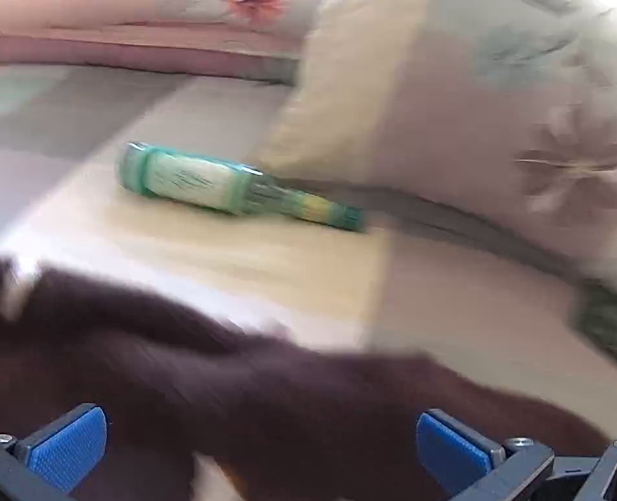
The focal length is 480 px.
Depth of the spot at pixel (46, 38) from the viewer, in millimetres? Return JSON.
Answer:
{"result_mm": 721}
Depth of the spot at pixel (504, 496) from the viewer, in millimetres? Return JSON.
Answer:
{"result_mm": 66}
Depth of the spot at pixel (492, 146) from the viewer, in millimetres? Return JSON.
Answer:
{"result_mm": 387}
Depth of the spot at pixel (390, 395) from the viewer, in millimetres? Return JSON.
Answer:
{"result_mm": 245}
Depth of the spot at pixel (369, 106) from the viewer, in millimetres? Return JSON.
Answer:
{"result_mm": 416}
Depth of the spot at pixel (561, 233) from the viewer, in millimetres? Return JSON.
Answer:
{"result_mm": 401}
